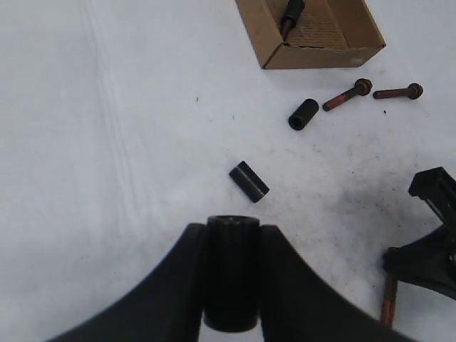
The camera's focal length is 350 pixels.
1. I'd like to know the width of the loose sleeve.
1.7 cm.
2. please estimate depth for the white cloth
26.0 cm.
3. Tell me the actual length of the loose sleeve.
3.4 cm.
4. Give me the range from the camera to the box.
38.2 cm.
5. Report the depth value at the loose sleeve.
28.9 cm.
